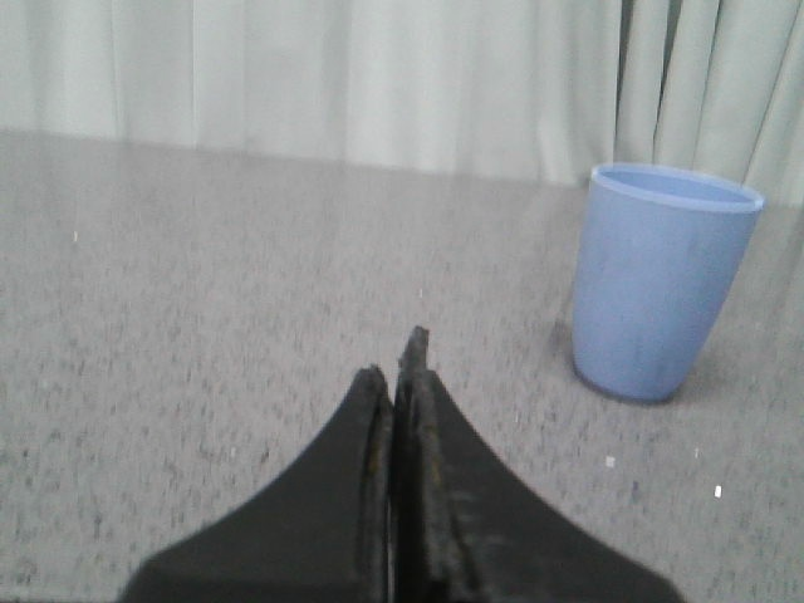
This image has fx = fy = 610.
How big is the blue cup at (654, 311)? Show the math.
Actual size ≈ 12.5 cm
Edges: (639, 399), (681, 169)
Size in the image = √((681 − 639)² + (399 − 169)²) = 234 px
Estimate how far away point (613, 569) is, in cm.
6.2
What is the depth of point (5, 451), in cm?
23.6
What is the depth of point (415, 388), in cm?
10.9
